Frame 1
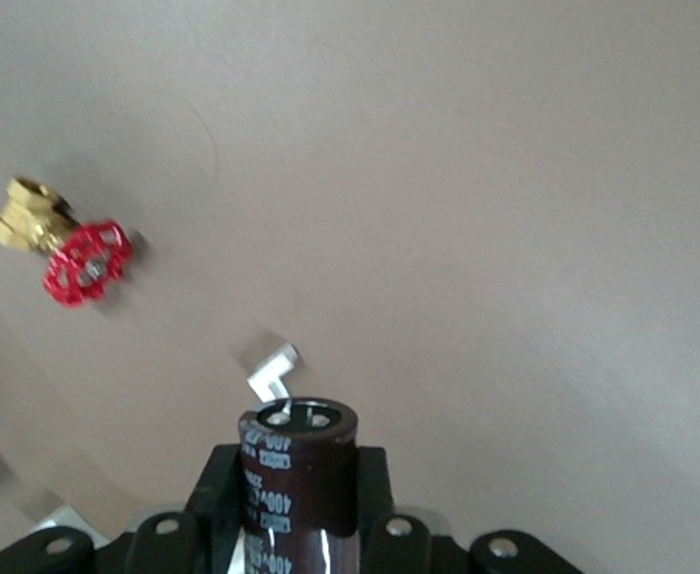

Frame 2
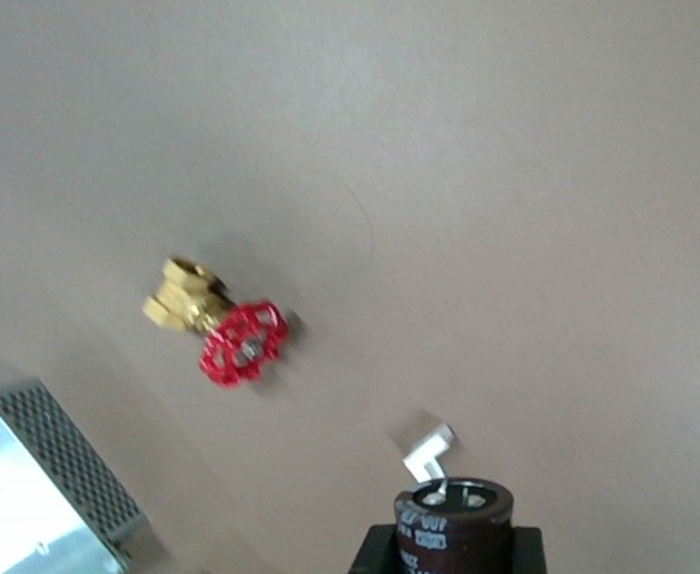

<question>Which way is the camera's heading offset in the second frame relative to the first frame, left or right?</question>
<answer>left</answer>
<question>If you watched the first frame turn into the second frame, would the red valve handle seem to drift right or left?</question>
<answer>right</answer>
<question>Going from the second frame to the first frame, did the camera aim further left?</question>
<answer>no</answer>
